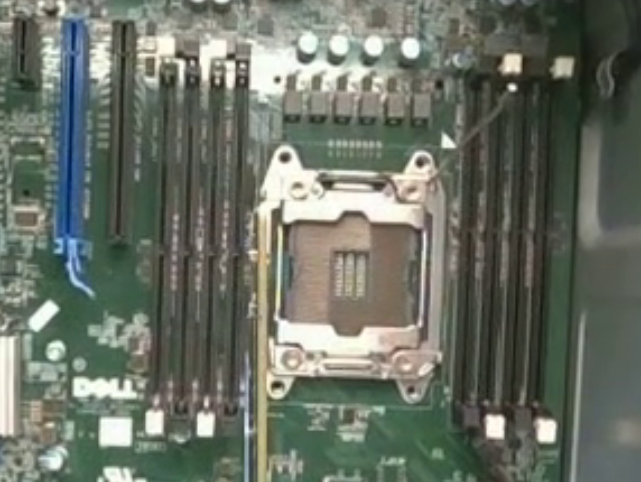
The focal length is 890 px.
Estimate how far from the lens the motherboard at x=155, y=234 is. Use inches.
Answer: 14.3
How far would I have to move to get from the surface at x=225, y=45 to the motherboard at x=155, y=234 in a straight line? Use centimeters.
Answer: 8.0
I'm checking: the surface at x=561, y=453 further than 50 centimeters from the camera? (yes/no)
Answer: No
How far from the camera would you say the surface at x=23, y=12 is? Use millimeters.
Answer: 365
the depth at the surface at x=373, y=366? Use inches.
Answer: 14.4
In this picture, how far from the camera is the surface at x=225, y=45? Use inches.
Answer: 14.1
